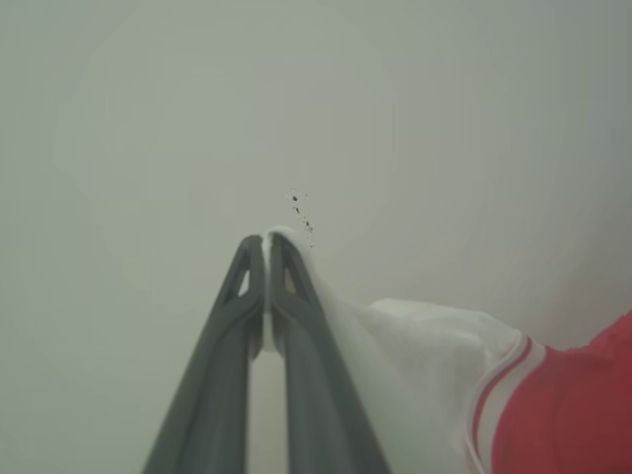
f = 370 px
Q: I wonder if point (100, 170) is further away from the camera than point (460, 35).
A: No.
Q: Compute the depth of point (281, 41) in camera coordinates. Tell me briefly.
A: Close to 14.5 in.
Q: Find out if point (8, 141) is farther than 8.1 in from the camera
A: Yes.
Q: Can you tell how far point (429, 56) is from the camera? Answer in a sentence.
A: It's roughly 16.0 in from the lens.
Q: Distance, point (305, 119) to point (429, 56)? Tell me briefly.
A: Approximately 6.2 in.
